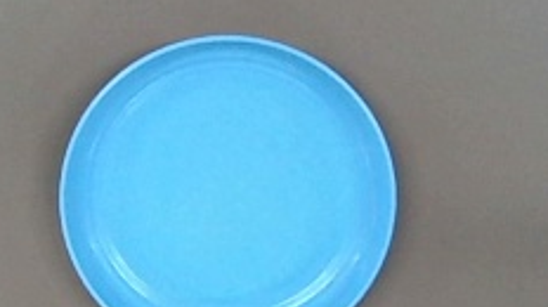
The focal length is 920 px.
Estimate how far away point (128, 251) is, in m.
0.571
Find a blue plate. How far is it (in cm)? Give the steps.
Pixel: (227, 173)
Edges: (60, 198), (395, 198)
Apparent size = 395 - 60 = 335 px
Real size: about 20.3 cm
Distance = focal length * real size / apparent size = 920 * 20.3 / 335 = 55.7 cm
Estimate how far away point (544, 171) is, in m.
0.559
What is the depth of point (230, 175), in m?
0.559
